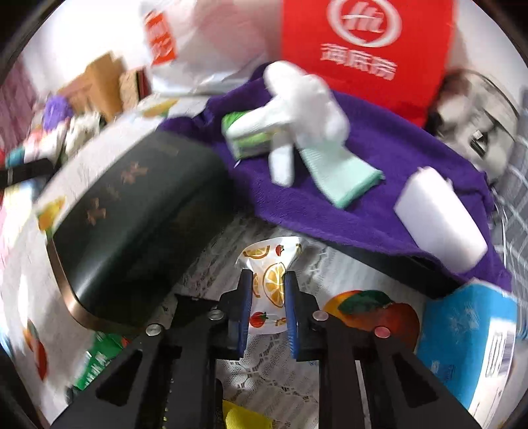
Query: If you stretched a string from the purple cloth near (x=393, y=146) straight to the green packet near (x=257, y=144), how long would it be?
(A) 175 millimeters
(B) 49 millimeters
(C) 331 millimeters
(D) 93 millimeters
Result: (A) 175 millimeters
